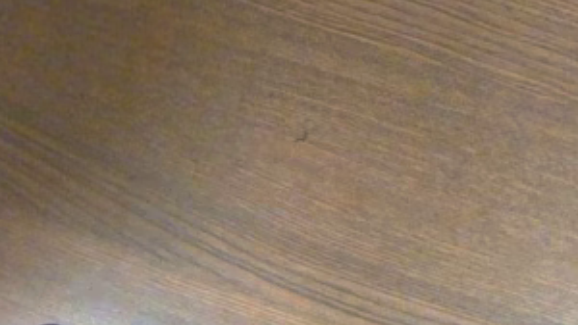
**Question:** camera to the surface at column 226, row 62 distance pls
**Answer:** 40.0 centimetres

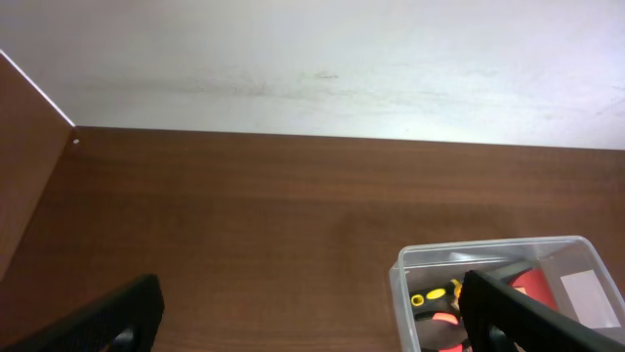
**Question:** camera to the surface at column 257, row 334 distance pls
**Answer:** 50.1 centimetres

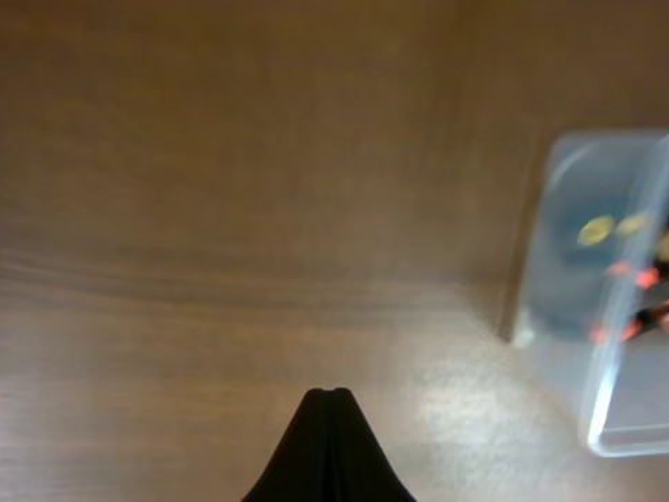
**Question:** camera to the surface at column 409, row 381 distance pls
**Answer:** 33.4 centimetres

